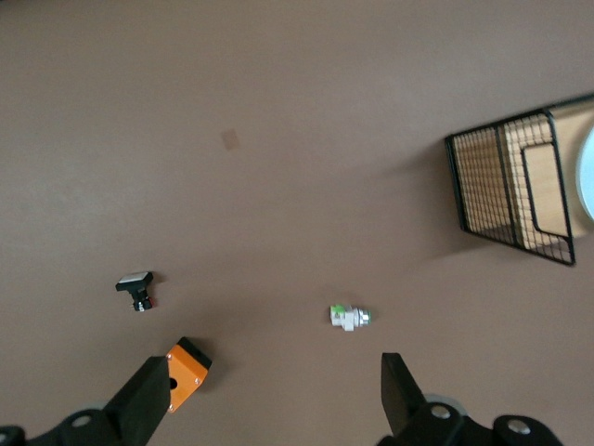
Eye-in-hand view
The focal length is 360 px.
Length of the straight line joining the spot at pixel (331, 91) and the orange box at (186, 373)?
They're about 0.499 m apart.
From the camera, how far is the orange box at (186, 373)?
Depth: 0.567 m.
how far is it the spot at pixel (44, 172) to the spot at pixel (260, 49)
Estimated: 0.406 m.
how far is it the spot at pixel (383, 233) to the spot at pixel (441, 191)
My estimate is 0.114 m.
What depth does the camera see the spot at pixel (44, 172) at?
About 0.587 m.
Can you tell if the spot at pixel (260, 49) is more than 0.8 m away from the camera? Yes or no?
No
